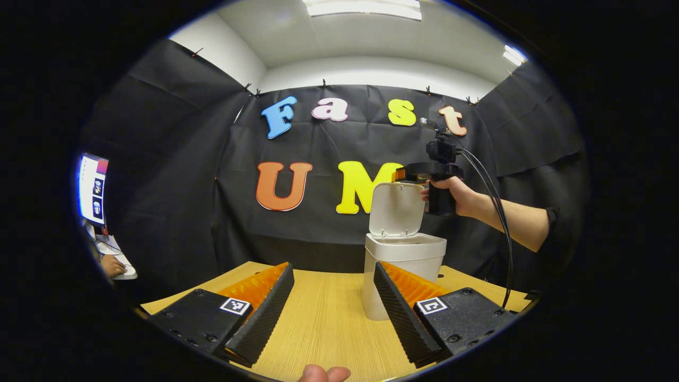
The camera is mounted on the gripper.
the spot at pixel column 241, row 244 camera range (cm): 76
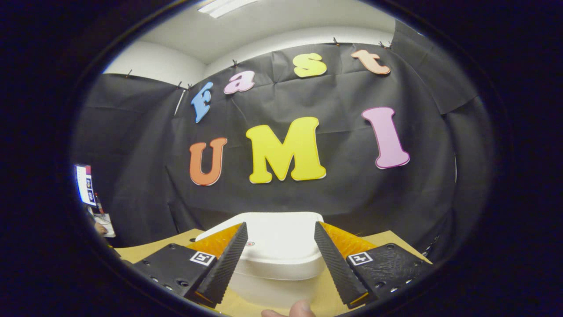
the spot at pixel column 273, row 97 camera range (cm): 67
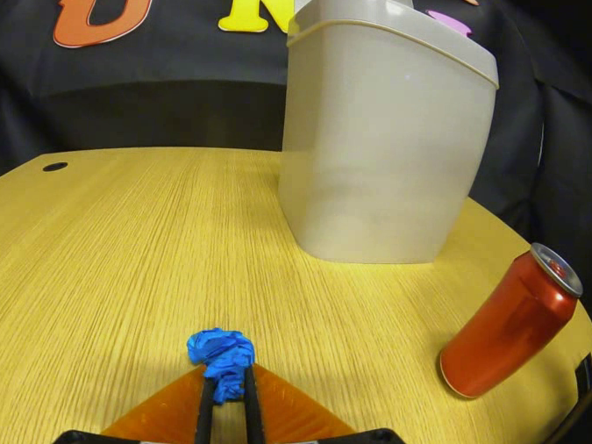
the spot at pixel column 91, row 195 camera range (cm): 30
